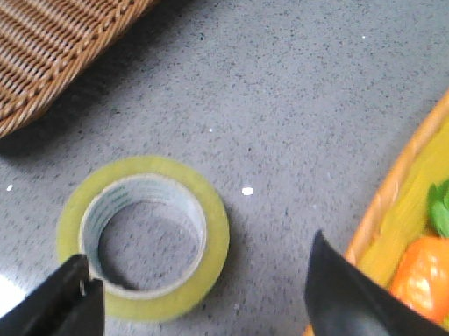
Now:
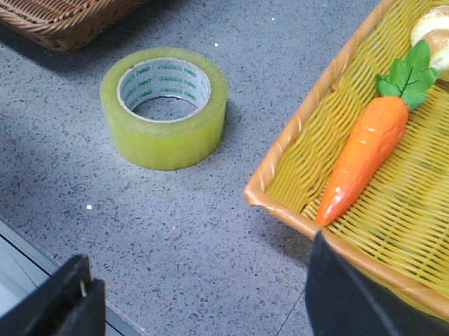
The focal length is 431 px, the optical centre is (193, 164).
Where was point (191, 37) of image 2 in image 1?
[184, 95]
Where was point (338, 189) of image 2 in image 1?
out of view
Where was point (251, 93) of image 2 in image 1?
[260, 193]
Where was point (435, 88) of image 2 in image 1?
out of view
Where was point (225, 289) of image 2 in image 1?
out of view
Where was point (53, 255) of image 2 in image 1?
out of view
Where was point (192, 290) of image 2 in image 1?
out of view
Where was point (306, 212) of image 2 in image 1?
out of view
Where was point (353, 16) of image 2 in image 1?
[402, 57]
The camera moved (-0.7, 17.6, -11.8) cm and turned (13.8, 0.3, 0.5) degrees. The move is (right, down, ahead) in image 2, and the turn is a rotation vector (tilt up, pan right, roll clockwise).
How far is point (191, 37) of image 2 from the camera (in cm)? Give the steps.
Same point in image 1: (184, 95)
Lens distortion: small
Corrected for the turn = (184, 95) rotated by (-13.8, -0.3, -0.5) degrees = (182, 200)
Disparity in y = 200 - 37 = 163 px
Pixels from centre = 200 - 164 = 36 px
Depth = (focal length * move down - pixels from centre * move ahead) / disparity = (431 * 17.6 - 36 * (-11.8)) / 163 = (7585.6 - (-424.8)) / 163 = 8010.4 / 163 = 49.1 cm
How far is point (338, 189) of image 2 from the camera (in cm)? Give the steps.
Same point in image 1: out of view, so can't triangulate
Depth by eye ~ 33.7 cm
